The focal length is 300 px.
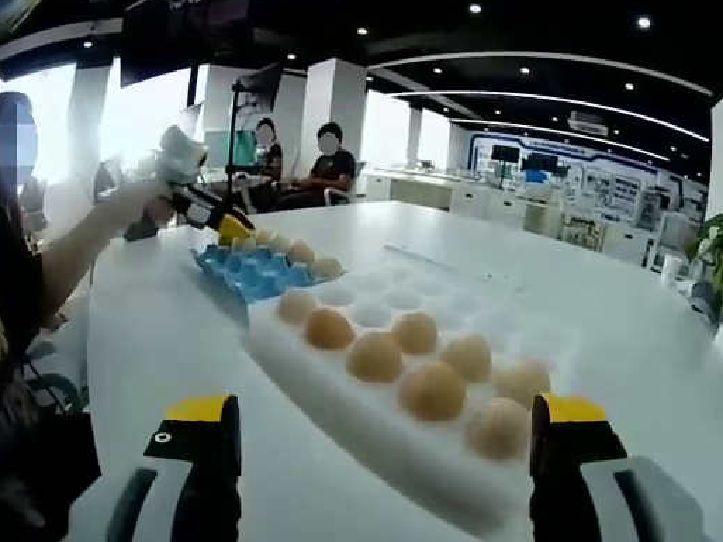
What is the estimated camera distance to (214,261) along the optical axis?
402mm

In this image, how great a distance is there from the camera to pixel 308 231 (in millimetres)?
722

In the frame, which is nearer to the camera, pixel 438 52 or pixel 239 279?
pixel 239 279

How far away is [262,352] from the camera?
0.272m

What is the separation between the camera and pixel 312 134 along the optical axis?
4400 millimetres

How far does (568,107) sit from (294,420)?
6.774 metres

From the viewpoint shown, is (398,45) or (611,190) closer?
(398,45)

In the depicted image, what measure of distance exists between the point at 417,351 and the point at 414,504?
5.02 inches

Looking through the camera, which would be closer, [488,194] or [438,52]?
[488,194]

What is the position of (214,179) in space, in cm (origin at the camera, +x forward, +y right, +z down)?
(218.5, -123.9, -74.7)

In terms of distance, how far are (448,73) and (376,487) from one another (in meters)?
5.860

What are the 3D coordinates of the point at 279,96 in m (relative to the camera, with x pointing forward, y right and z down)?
(4.406, -1.492, -3.012)

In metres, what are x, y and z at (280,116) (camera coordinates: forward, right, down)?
(4.548, -1.454, -2.669)

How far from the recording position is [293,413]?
21.1 centimetres

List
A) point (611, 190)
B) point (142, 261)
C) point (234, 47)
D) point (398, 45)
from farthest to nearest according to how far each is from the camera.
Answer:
point (611, 190), point (398, 45), point (234, 47), point (142, 261)

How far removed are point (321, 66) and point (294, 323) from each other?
506.4 cm

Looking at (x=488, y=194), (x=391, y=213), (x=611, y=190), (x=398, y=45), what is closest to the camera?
(x=391, y=213)

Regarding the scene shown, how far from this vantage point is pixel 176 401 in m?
0.198

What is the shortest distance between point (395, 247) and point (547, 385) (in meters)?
0.491

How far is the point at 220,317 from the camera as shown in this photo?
331mm

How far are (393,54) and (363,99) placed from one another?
0.968 m

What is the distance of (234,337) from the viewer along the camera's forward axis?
0.979 feet

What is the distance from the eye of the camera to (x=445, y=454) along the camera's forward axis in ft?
0.476
